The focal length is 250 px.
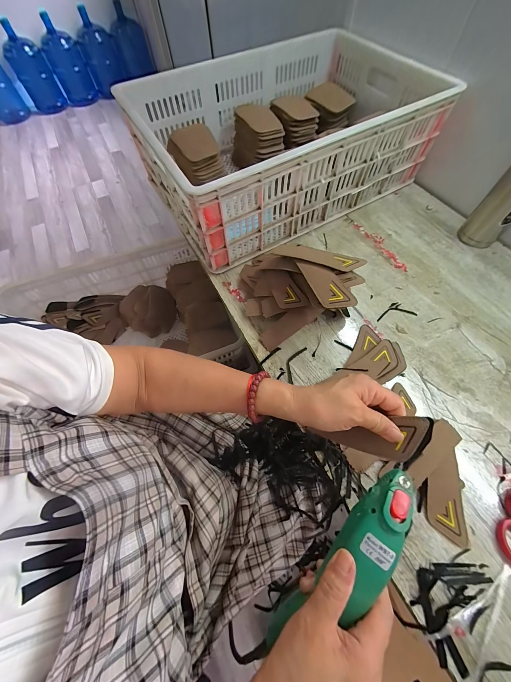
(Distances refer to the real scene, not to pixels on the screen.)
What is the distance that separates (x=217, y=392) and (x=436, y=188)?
1120mm

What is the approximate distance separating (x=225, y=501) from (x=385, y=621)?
0.192 metres

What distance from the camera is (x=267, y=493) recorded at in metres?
0.364

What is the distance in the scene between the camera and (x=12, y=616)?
0.423ft

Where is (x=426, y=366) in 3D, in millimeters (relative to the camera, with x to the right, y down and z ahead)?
(294, 45, 426)

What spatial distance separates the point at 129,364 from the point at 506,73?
1116 mm

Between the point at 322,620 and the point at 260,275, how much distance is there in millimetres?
455

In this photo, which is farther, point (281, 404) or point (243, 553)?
point (243, 553)

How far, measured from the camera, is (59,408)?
19.6 cm

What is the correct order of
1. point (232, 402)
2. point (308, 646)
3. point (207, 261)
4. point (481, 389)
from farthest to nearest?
point (207, 261)
point (481, 389)
point (232, 402)
point (308, 646)

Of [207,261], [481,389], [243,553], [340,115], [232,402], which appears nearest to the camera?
[232,402]

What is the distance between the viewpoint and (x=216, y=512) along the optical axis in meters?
0.293

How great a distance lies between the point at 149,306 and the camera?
0.822 meters

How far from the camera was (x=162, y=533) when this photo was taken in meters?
0.214

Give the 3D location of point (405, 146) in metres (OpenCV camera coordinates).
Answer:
(0.333, -0.431, 0.548)

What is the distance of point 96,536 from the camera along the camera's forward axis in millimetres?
142

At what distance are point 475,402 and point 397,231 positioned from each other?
410mm

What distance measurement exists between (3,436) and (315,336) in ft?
1.357

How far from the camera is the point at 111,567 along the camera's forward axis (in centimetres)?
15.7

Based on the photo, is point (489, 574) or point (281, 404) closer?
point (281, 404)

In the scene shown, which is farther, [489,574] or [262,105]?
[262,105]

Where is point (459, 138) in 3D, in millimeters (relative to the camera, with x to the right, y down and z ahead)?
(634, -631, 770)

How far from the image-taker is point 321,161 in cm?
45.3
